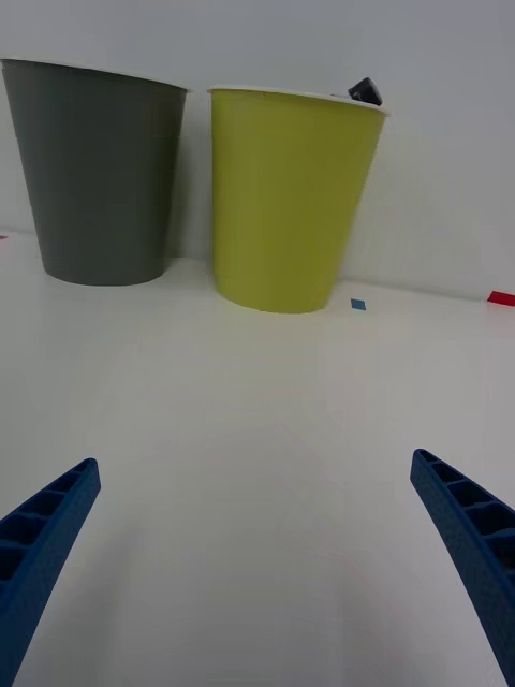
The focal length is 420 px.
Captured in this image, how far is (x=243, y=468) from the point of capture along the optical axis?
0.27 meters

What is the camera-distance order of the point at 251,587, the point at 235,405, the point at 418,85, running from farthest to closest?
the point at 418,85, the point at 235,405, the point at 251,587

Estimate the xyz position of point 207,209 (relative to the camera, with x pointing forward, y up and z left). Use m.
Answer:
(0.639, 0.205, 0.073)

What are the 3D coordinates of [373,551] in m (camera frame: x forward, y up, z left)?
(0.223, -0.110, -0.063)

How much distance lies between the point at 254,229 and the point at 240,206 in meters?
0.03

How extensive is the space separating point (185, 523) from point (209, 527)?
0.01 metres

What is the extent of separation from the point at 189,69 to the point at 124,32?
0.297ft

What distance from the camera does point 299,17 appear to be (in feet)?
1.68

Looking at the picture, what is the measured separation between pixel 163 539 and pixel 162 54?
58.5cm

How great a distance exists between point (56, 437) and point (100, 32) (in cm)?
53.9

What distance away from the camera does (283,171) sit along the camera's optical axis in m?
0.43

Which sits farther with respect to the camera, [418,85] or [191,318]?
[418,85]

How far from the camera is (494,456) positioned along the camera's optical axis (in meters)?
0.31

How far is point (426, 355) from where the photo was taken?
0.45 meters

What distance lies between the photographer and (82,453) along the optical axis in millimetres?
261

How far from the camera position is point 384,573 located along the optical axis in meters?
0.21

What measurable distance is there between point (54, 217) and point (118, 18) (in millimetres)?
278

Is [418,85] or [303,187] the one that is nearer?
[303,187]

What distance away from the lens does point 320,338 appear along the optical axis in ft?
1.50

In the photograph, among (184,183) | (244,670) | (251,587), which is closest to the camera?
(244,670)

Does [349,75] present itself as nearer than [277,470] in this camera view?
No

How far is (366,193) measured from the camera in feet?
1.99

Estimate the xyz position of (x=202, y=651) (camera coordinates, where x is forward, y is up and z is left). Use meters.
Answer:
(0.171, -0.126, 0.022)
